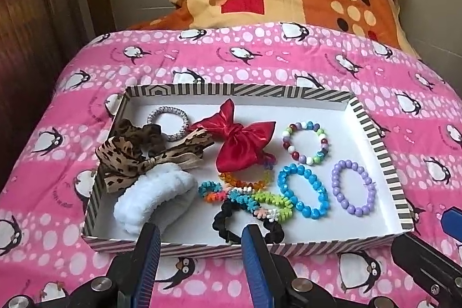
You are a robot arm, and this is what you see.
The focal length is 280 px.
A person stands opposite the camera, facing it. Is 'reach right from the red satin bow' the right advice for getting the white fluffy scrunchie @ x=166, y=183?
Yes
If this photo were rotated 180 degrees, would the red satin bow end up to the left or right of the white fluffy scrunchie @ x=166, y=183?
Left
